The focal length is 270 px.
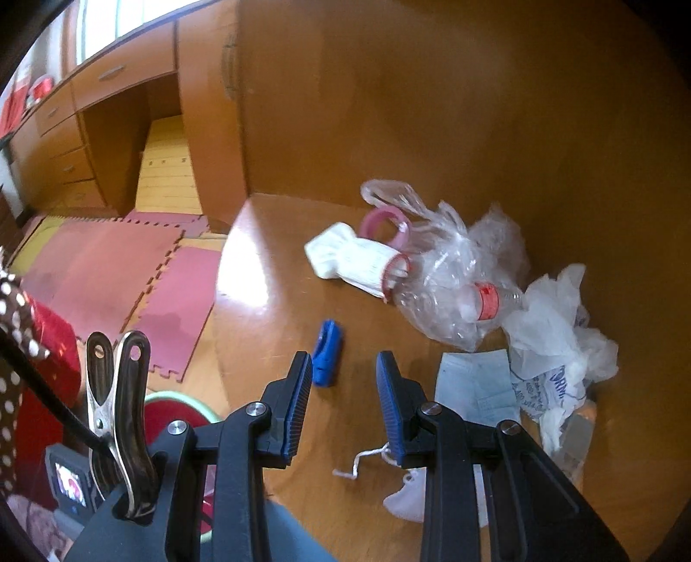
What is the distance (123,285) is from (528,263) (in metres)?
1.089

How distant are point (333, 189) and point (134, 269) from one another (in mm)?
891

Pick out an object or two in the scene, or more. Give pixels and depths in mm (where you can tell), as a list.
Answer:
- bottle (488, 301): 175 mm
- wooden tabletop (268, 303): 208 mm
- white sock (354, 260): 198 mm
- white face mask (406, 497): 116 mm
- paper slip (477, 385): 159 mm
- pink ring (385, 223)

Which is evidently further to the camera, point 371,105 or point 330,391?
point 371,105

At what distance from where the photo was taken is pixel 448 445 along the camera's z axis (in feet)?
0.204

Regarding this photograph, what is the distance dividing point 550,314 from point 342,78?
0.839ft

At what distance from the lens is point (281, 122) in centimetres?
22.6

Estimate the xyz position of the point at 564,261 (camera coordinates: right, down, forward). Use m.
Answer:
(0.269, -0.036, 0.245)

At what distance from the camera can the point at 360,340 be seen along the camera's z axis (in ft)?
0.645

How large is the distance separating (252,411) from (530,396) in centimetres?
19.4

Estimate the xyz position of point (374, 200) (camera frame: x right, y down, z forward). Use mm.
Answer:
(28, -93, 263)

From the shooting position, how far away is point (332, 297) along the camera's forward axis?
21.9 cm

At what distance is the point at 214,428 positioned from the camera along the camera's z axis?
0.237 feet

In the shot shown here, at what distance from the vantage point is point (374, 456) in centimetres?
14.4

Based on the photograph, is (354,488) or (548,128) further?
(548,128)

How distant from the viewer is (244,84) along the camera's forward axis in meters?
0.192

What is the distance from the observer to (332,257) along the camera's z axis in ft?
0.672

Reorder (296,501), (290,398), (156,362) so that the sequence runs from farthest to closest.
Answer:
(156,362)
(296,501)
(290,398)
